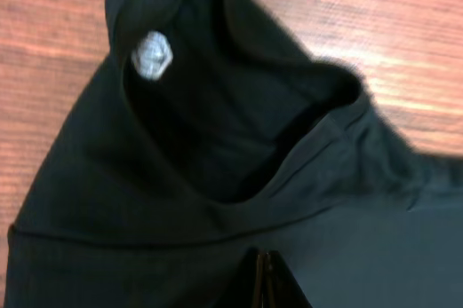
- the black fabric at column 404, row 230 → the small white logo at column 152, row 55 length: 0.155 m
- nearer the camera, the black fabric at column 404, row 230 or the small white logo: The small white logo
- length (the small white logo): 0.020 m
